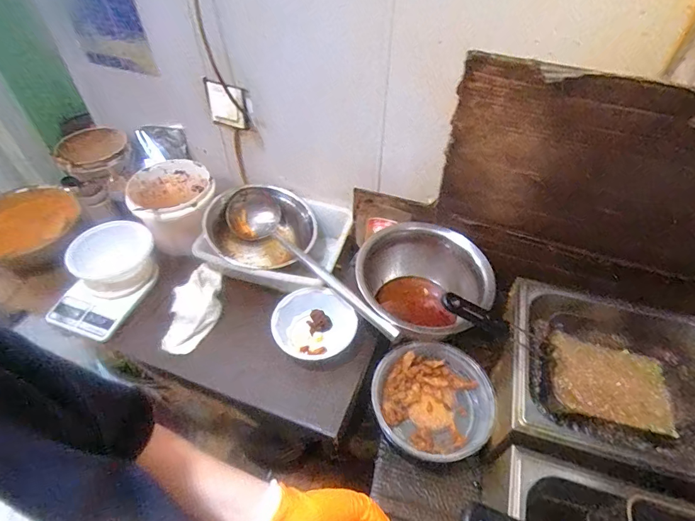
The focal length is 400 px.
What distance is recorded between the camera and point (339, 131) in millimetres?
1017

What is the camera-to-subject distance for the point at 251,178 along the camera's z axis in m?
1.092

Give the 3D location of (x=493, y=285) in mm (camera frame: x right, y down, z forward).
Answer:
(277, 47, 768)

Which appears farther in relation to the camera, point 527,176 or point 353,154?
point 353,154

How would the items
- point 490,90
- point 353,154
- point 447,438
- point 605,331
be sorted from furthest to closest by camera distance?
point 353,154
point 605,331
point 447,438
point 490,90

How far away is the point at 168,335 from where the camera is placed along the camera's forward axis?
0.841 metres

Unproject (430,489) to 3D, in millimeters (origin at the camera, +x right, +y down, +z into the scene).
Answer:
(135, 372, 656)

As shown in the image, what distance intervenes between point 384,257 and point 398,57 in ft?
1.285

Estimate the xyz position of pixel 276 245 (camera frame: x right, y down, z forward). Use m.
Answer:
(-0.171, -0.035, 0.968)

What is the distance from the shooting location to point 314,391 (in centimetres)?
77.6

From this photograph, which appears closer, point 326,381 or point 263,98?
point 326,381

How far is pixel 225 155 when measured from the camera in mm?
1045

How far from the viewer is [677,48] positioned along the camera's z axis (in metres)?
0.542

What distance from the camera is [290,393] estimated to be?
774 mm

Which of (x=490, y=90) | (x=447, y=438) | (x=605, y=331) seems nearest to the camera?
(x=490, y=90)

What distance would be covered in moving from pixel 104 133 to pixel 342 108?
67.8 centimetres

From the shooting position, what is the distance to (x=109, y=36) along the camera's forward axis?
0.937 metres

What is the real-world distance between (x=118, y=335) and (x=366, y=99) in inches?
29.17

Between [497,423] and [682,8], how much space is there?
0.622 meters

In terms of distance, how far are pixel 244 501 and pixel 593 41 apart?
2.389 feet

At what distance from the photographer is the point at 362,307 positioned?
2.460 feet

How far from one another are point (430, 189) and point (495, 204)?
0.172 meters

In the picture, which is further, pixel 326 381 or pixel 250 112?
pixel 250 112
